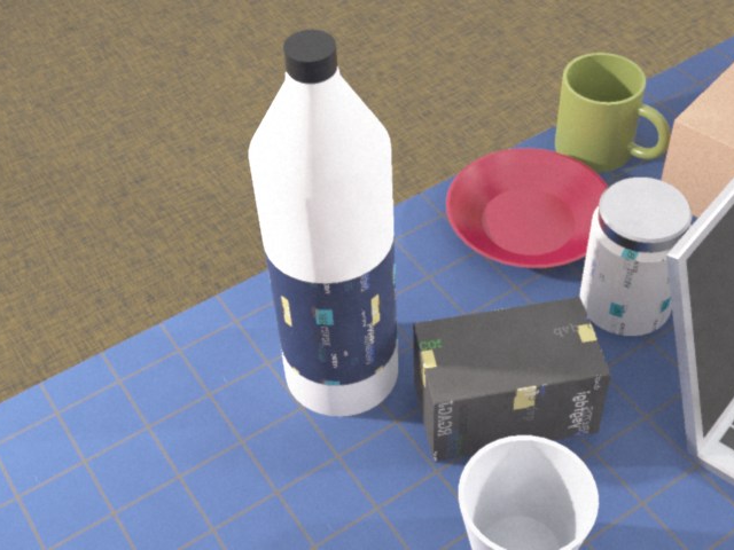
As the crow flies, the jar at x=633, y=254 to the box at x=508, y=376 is 13.5 centimetres.
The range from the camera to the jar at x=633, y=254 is 78.3 centimetres.
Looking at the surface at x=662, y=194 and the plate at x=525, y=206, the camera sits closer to the surface at x=662, y=194.
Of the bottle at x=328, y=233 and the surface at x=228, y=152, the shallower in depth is the bottle at x=328, y=233.
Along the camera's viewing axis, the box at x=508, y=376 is 74.2 centimetres out.
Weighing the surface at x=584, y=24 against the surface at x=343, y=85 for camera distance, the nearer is the surface at x=343, y=85.
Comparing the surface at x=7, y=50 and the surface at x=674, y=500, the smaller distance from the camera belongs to the surface at x=674, y=500.
